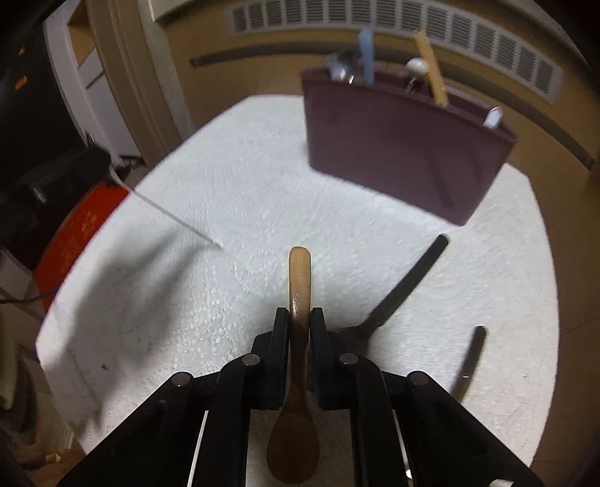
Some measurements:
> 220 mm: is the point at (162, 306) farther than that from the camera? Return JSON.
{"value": false}
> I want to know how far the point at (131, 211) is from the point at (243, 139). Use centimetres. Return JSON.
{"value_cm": 17.5}
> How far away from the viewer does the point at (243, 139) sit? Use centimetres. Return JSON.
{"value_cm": 28.2}
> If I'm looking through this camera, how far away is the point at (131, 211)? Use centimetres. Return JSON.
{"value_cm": 22.6}
